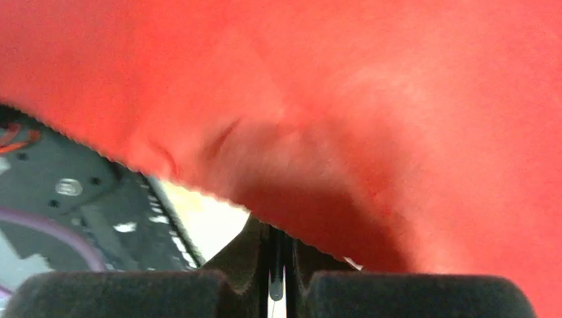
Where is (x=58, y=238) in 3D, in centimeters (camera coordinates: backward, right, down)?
(-27.0, -17.2, 6.1)

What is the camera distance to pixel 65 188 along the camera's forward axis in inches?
10.05

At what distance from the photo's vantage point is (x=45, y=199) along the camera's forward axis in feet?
0.852

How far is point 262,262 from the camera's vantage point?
3.46 inches

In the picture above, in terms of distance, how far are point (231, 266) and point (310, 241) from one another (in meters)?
0.024

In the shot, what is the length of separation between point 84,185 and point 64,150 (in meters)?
0.028

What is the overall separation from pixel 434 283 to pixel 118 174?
258 mm

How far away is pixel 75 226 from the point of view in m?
0.270

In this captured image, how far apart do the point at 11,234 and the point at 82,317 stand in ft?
1.034

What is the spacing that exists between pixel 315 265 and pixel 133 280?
5.3 centimetres

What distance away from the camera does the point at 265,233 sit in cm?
10.4

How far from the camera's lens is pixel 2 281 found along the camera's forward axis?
28.6 centimetres

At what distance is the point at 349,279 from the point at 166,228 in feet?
0.830

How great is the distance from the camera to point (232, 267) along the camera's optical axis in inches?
3.12

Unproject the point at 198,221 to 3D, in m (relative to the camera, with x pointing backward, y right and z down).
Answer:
(-0.266, -0.062, 0.047)

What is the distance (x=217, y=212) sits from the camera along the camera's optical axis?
262 millimetres

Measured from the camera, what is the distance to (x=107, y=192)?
10.23 inches

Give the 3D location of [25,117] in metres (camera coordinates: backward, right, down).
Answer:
(-0.239, -0.174, -0.028)
